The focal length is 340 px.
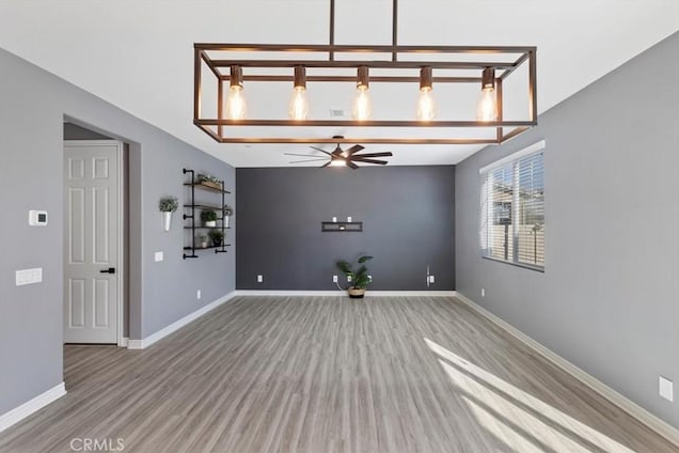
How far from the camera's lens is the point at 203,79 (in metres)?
2.81

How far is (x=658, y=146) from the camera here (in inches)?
93.3

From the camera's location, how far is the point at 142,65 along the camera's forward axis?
2.65m

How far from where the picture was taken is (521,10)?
200 centimetres

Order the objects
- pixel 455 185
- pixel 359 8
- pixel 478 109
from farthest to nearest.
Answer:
pixel 455 185
pixel 359 8
pixel 478 109

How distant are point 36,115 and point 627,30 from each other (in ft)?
14.1

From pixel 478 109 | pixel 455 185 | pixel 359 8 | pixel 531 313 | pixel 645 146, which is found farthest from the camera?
pixel 455 185

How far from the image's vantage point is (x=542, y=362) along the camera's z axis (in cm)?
349

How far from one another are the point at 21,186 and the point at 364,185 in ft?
17.3

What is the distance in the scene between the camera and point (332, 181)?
695cm

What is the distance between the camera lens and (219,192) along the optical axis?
19.9ft

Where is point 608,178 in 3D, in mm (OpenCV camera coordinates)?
(2233, -396, 2829)

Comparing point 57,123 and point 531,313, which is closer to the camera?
point 57,123

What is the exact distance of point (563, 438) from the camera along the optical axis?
226cm

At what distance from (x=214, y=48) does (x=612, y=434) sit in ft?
10.8

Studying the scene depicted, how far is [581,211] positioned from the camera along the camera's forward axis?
314 centimetres

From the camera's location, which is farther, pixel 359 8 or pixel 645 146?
pixel 645 146

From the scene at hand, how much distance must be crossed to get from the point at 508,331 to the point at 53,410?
4.81m

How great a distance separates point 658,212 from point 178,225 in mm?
5119

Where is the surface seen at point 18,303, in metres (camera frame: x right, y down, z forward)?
(-2.39, 0.58, 2.53)

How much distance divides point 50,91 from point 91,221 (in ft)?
5.71

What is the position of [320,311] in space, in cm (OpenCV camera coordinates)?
(-31, 141, 566)
